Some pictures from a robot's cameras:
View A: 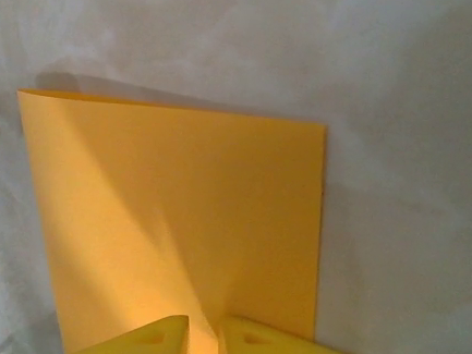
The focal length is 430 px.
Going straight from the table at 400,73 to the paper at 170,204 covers 53 millimetres.
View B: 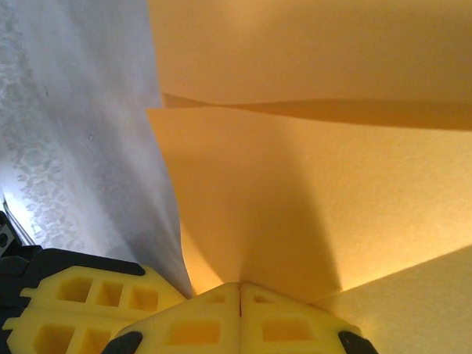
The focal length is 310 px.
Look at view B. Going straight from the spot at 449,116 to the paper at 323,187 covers 25 millimetres.
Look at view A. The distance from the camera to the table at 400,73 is 57 millimetres.
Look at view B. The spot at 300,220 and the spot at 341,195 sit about 13 millimetres from each other.
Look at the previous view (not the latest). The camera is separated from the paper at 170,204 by 91 millimetres.
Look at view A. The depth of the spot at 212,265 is 89 millimetres.
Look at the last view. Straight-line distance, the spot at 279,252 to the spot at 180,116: 47 millimetres.
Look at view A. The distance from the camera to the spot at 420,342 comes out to 65 millimetres.
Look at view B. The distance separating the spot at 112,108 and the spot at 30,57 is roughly 104 millimetres.
